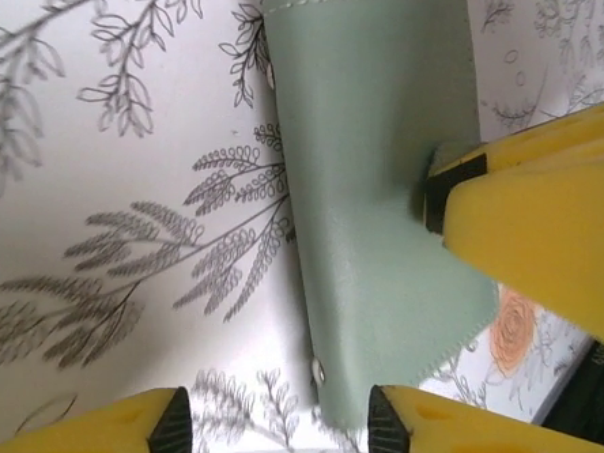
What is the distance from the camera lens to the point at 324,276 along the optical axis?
12.8 centimetres

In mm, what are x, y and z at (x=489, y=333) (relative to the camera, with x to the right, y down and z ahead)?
(71, 41, 208)

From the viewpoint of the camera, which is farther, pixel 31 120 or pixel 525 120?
pixel 525 120

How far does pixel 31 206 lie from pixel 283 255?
0.061m

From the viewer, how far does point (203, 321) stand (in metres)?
0.117

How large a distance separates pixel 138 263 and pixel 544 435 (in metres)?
0.075

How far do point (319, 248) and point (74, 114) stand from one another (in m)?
0.061

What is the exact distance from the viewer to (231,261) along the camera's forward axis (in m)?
0.121

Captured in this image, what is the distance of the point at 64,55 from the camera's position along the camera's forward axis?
0.300 feet

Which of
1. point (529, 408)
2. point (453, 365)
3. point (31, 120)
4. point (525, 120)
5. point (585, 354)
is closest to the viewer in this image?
point (31, 120)

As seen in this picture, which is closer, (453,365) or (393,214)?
(393,214)

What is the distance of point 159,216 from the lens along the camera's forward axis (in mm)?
107

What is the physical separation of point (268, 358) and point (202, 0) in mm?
84

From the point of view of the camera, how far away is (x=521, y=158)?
13.1 centimetres

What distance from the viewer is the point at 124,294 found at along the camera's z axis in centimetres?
10.3

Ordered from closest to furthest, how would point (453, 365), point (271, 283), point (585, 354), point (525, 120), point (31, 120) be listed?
point (31, 120), point (271, 283), point (453, 365), point (525, 120), point (585, 354)

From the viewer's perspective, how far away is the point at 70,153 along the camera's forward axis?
0.093 metres

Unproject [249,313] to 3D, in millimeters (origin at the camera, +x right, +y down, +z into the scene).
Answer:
(-13, 21, 125)

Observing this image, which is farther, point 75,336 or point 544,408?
point 544,408

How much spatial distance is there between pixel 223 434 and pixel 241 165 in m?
0.063

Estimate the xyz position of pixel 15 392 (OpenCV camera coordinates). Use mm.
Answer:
(-50, 29, 90)

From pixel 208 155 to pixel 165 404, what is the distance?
5.5 cm

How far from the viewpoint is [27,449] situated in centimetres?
6.7
